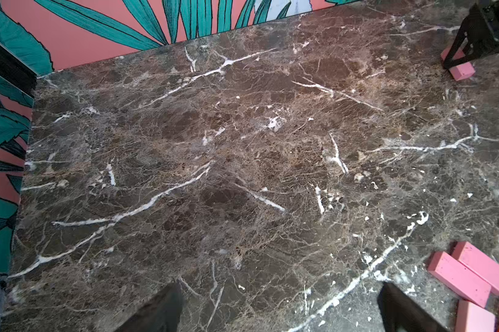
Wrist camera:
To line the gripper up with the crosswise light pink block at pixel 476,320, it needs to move 22.4 centimeters to the right.
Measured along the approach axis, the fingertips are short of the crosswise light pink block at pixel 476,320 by 7.6 centimeters.
